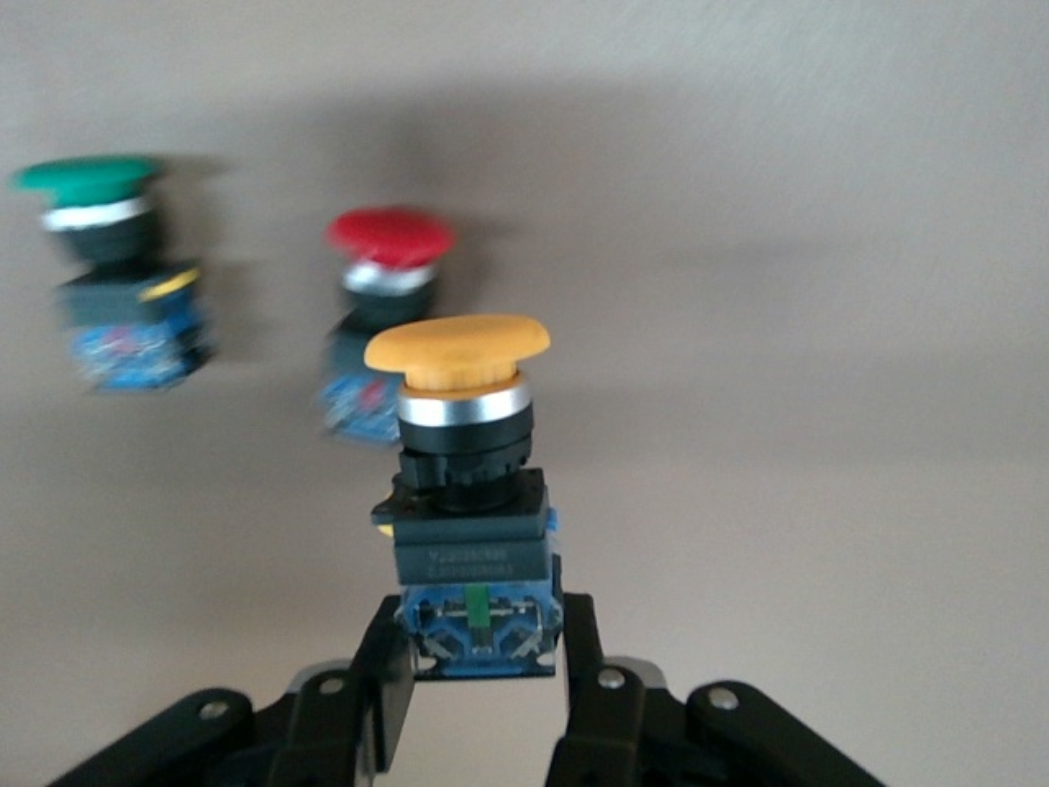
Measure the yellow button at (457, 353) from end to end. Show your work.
Actual size ≈ 4.0 cm
Edge pixels: (366, 363), (547, 344)
Size in pixels = √((547 - 366)² + (363 - 344)²) = 182 px
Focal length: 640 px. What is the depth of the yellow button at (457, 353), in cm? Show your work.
Depth = focal length · actual size / size in pixels = 640 · 4.0 / 182 = 14.1 cm
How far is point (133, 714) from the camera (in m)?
0.361
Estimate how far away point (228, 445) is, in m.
0.274
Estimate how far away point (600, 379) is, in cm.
24.5
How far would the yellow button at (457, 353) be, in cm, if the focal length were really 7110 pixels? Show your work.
Depth = focal length · actual size / size in pixels = 7110 · 4.0 / 182 = 156.3 cm
